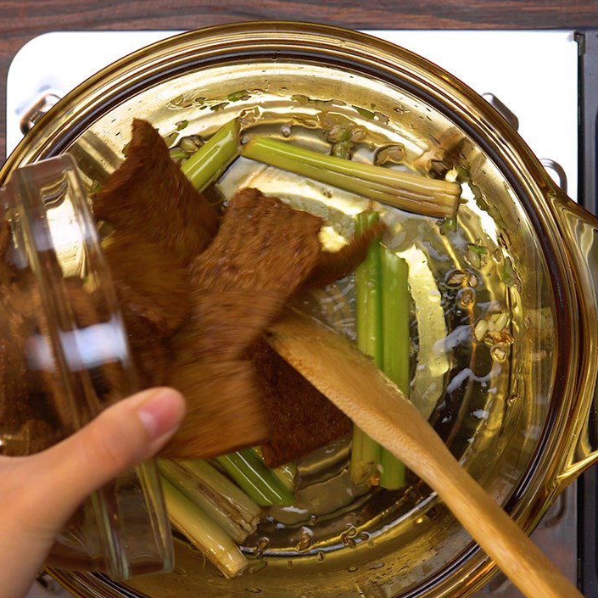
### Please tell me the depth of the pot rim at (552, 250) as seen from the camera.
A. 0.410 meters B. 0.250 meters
A

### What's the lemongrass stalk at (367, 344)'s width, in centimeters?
1.0 centimeters

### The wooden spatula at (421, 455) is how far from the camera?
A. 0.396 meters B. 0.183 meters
A

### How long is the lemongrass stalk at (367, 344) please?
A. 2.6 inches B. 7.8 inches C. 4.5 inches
C

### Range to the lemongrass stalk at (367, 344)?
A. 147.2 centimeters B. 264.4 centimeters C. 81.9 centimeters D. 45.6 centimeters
D

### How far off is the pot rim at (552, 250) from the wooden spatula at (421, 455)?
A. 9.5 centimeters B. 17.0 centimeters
A

